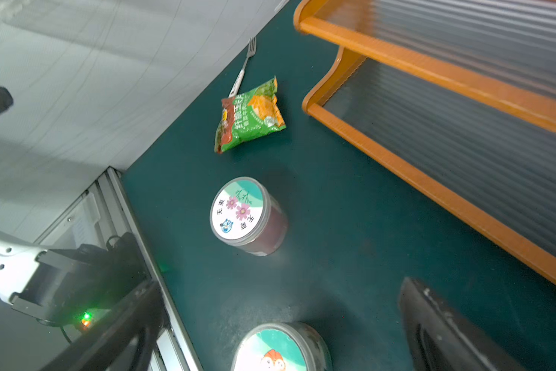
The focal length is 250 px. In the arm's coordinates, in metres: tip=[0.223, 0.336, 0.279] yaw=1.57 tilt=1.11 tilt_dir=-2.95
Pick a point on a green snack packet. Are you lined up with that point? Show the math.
Green snack packet: at (252, 117)
Spot straight below the gripper: (357, 329)
Offset right in the picture ≈ -0.133 m
Offset up in the picture ≈ 0.309 m
Picture right, in the arm's axes = (cos(yaw), sin(yaw)) = (cos(1.57), sin(1.57)) = (0.001, 1.000)
Picture up, in the arm's axes = (-sin(yaw), cos(yaw)) = (-1.000, 0.001)
Move = offset right · picture right + offset up · picture up = -0.133 · (0.001, 1.000) + 0.309 · (-1.000, 0.001) = (-0.309, -0.133) m
Goal = tip + move = (0.223, 0.336) + (-0.309, -0.133) = (-0.086, 0.203) m
Length of the move = √((-0.309)² + (-0.133)²) = 0.336 m
Lined up (within 0.02 m)? 0.336 ≥ 0.02, so no
